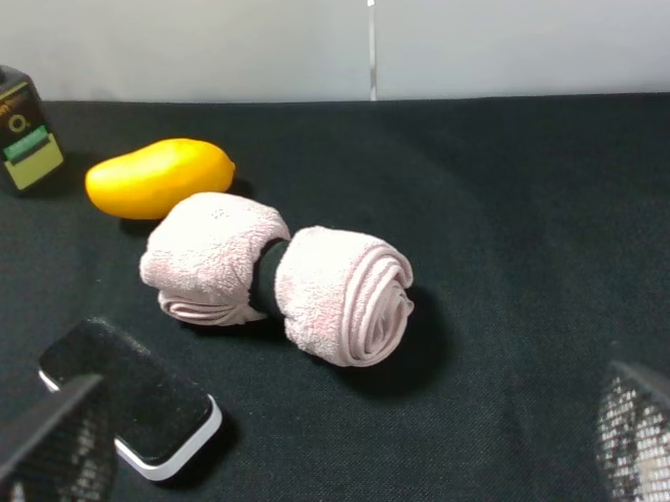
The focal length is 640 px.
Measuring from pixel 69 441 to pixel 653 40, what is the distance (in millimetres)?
676

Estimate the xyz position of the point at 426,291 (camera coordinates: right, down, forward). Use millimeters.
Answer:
(67, 29, 481)

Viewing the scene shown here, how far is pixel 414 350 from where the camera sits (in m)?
0.445

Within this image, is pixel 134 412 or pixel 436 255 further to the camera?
pixel 436 255

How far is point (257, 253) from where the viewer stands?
16.70 inches

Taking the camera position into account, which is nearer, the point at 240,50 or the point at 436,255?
the point at 436,255

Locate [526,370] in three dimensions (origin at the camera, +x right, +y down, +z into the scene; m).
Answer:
(0.127, 0.080, 0.431)

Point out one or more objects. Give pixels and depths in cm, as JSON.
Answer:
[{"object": "eraser", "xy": [131, 404], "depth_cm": 39.6}]

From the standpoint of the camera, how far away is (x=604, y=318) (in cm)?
45.6

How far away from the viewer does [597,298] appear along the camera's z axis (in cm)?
46.9

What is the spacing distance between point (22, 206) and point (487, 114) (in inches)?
17.34

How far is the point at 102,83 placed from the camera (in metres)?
0.692

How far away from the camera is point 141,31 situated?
64.9 centimetres

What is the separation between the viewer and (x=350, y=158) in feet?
1.950

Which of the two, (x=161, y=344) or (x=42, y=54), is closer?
(x=161, y=344)

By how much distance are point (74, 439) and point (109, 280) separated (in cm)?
43.1

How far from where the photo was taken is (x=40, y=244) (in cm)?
53.5

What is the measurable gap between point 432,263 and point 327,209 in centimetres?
10.6
